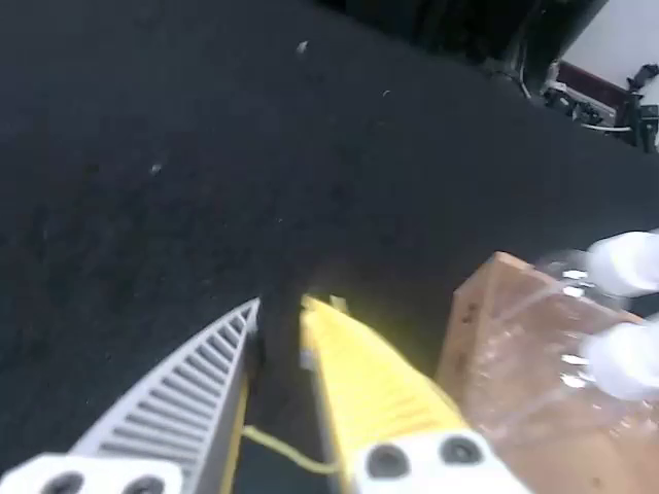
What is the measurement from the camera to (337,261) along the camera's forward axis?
0.282m

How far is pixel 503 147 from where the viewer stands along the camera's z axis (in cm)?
36.2

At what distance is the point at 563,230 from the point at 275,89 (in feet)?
0.761

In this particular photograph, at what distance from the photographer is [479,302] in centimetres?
24.3

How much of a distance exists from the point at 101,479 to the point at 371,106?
32.8 centimetres

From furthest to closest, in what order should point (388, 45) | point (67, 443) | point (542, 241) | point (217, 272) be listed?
point (388, 45) > point (542, 241) > point (217, 272) > point (67, 443)

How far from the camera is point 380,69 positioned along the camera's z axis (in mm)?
383

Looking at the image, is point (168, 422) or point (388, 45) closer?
point (168, 422)

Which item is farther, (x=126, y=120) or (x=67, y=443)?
(x=126, y=120)

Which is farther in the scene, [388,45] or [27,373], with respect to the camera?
[388,45]

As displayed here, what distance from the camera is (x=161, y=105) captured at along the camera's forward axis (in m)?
0.318

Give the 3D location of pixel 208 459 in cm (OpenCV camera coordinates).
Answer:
(-1.9, 3.9, 8.3)

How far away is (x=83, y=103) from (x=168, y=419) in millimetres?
280

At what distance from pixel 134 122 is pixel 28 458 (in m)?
0.200

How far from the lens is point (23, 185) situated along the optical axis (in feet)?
0.878

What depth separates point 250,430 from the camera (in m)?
0.217

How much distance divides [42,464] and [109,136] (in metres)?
0.262

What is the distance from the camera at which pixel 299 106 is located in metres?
0.343

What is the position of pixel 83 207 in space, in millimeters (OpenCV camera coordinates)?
(-133, -19, 267)

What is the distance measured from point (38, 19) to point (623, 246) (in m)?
0.393

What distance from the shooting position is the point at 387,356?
0.348 ft

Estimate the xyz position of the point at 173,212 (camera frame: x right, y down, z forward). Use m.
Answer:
(-0.085, -0.017, 0.276)

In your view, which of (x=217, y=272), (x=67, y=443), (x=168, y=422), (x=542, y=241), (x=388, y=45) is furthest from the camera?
(x=388, y=45)
